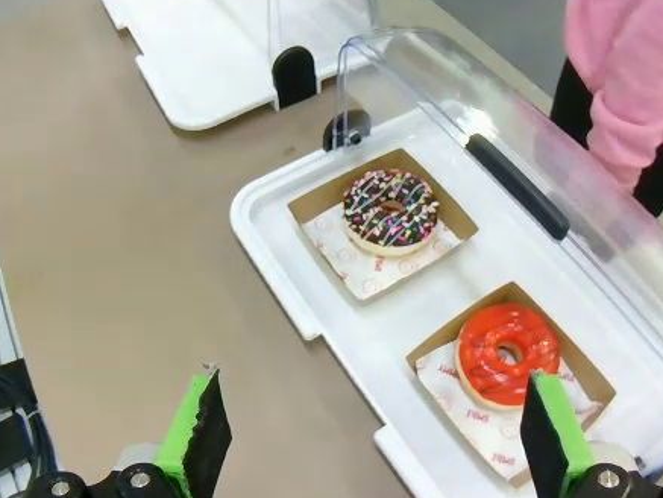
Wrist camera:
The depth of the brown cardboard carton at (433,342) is 46.2 cm.
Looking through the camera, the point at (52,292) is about 52.6 cm away.
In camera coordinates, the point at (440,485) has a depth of 41.6 cm.
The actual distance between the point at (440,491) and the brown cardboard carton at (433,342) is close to 12.7 cm.
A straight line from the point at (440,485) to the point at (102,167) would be 50.1 cm long.
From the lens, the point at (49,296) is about 52.2 cm away.
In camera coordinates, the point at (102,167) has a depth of 61.2 cm.
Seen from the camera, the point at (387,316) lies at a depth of 50.0 cm.
